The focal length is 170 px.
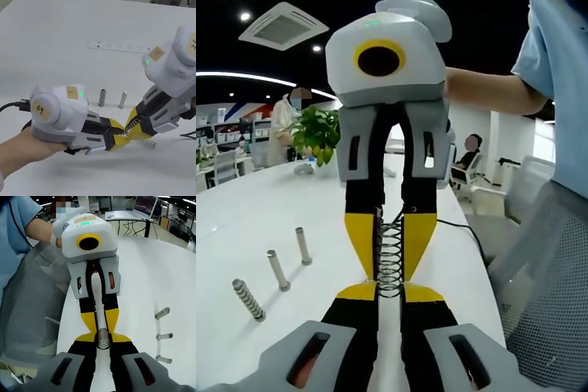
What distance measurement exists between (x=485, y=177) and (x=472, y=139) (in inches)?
78.08

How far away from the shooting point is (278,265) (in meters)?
0.154

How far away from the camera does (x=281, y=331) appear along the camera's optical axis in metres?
0.107

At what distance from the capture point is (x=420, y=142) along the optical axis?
0.109 meters

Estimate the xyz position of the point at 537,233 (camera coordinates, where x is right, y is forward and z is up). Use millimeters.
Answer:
(197, 167, -49)

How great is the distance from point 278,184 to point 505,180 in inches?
155.82

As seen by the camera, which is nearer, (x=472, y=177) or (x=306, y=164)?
(x=306, y=164)

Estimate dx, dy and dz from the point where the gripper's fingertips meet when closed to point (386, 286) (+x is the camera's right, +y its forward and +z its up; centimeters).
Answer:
(-0.8, -0.2, -0.1)

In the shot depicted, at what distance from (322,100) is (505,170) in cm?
567.2

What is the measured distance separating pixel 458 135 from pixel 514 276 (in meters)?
5.137

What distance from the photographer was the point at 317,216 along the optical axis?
367mm

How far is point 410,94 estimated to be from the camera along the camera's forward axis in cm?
10.4

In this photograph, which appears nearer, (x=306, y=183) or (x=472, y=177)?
(x=306, y=183)

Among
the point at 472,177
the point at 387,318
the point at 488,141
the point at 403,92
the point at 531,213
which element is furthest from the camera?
the point at 488,141

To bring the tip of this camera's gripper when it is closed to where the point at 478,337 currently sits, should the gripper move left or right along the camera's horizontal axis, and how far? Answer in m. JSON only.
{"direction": "right", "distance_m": 0.028}

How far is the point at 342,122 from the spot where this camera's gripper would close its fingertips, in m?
0.127

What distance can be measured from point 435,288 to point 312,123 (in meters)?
0.687

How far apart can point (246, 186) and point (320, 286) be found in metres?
0.719

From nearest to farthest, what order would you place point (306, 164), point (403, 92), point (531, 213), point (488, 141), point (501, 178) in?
point (403, 92)
point (531, 213)
point (306, 164)
point (501, 178)
point (488, 141)

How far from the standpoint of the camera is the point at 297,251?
242 millimetres

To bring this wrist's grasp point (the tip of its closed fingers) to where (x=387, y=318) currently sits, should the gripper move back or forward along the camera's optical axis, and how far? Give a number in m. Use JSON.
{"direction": "forward", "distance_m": 0.035}

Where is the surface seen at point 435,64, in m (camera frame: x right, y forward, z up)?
(0.026, 0.079, 0.079)

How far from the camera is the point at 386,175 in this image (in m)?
0.771

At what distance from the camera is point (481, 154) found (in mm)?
2461

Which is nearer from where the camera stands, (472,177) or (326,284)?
(326,284)

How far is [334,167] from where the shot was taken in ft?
2.356

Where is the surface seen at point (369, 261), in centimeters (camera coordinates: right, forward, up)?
(-1.5, 10.6, -4.3)
